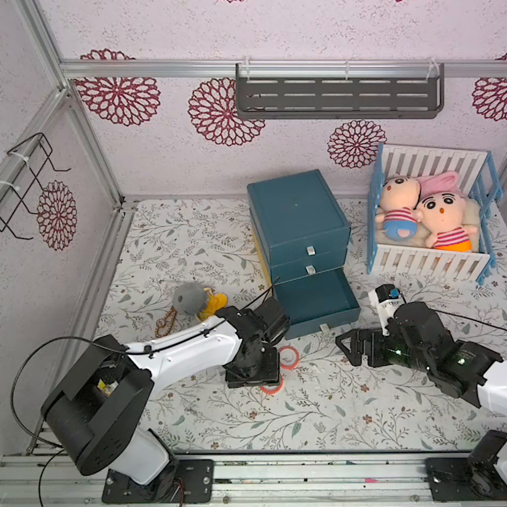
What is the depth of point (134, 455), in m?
0.56
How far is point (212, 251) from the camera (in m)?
1.12
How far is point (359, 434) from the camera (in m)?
0.81
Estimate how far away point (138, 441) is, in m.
0.55
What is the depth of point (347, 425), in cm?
82.3
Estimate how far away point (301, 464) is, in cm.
78.6
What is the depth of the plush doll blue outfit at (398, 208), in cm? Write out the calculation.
Edges: (395, 240), (402, 176)
Actual span ≈ 17.1 cm
Span in the image = √((402 − 395)² + (240 − 176)²) = 64 px
Focal length ≈ 400 px
Depth = focal length × actual span ÷ span in the image = 400 × 17.1 ÷ 64 = 106.9 cm
